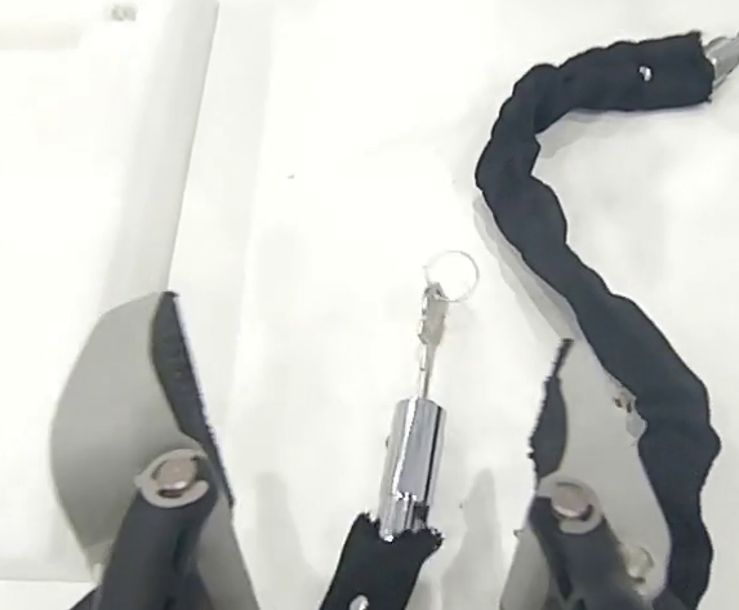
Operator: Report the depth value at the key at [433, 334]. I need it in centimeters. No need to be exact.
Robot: 24cm
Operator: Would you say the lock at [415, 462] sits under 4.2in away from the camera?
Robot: no
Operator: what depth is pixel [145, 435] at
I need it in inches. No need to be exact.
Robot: 3in
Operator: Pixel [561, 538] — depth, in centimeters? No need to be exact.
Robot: 8cm
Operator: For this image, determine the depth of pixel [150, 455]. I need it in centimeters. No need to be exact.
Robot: 9cm
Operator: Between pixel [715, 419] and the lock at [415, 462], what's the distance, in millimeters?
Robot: 110mm
